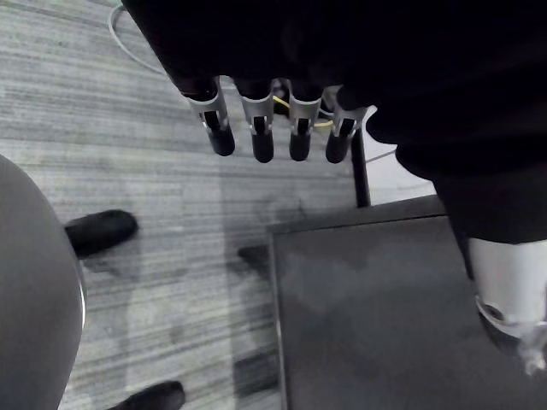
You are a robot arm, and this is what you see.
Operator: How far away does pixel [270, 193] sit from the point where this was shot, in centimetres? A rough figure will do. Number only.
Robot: 74
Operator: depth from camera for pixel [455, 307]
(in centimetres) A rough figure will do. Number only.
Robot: 20
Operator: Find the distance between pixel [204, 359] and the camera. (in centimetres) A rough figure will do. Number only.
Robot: 59
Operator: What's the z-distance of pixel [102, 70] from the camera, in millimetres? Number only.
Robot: 582
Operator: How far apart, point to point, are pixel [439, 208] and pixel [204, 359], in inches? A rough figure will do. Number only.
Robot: 23
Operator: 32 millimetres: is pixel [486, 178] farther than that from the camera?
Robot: yep
